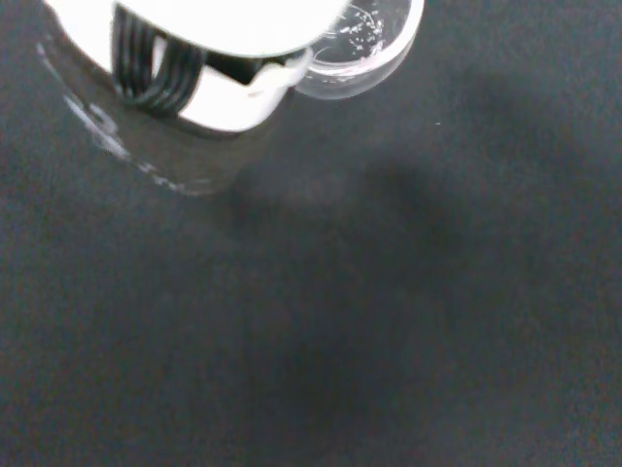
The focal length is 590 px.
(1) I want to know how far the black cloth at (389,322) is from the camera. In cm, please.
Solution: 17.6
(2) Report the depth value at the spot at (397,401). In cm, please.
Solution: 16.8
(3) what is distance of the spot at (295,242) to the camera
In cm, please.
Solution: 18.0
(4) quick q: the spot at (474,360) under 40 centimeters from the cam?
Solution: yes
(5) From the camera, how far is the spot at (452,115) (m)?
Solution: 0.206
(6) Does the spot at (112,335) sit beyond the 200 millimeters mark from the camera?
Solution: no
